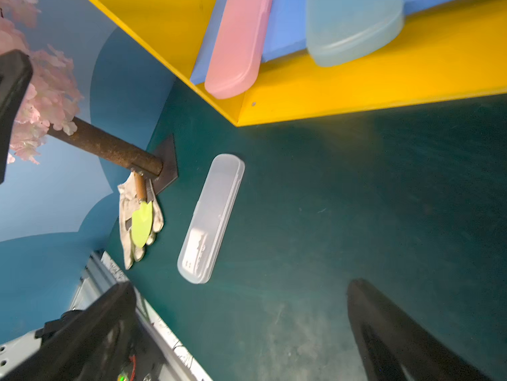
how far is the white case located at <208, 219> off the gripper centerline, left or right? Answer in a sentence.
Answer:
Relative to the jaws, the side-to-side position of the white case located at <208, 219> is 5.0 centimeters to the left.
How far ahead, along the approach direction, is the white case located at <208, 219> from the gripper fingers? Answer in a sentence.
Answer:
Only counting the approach direction, the white case located at <208, 219> is forward of the fingertip plane by 26.6 centimeters.
